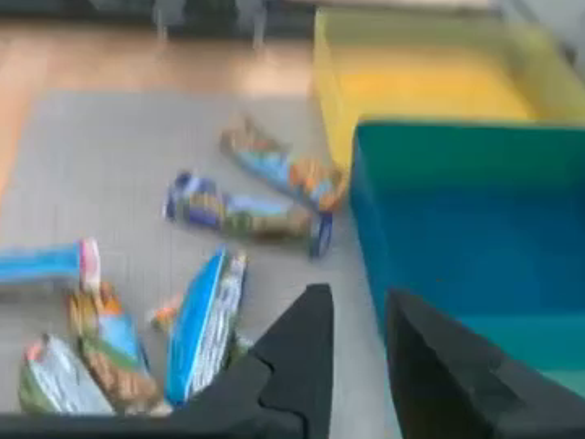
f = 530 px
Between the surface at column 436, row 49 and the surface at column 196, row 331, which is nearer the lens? surface at column 196, row 331
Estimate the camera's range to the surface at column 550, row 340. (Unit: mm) 330
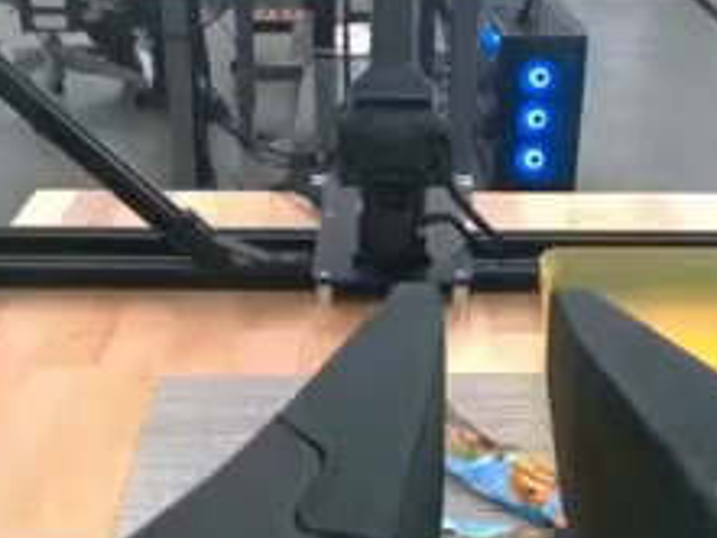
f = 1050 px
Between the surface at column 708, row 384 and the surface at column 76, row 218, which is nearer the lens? surface at column 708, row 384
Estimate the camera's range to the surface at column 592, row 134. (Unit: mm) 3353
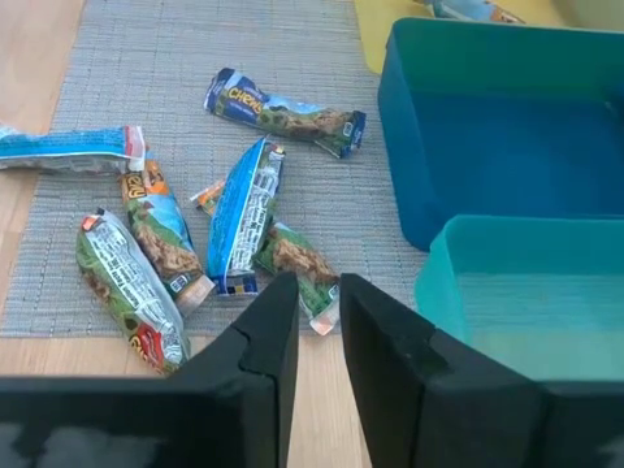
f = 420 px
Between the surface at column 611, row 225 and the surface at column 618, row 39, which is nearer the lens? surface at column 611, row 225
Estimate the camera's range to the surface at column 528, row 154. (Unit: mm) 386
